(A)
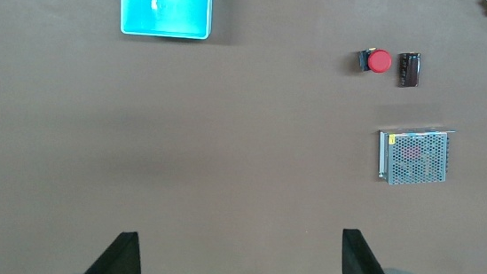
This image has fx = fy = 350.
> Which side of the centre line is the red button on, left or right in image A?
right
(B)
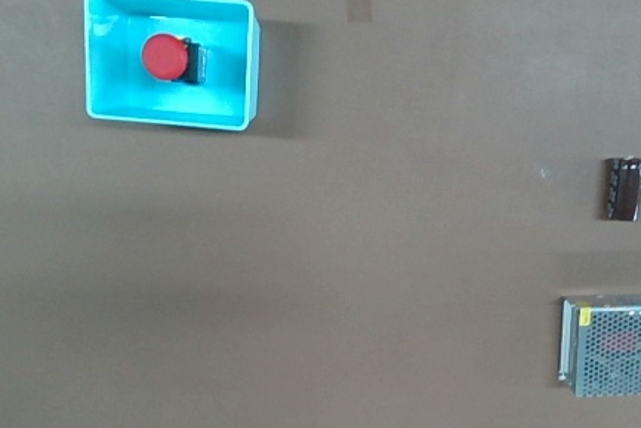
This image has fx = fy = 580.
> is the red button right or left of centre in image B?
left
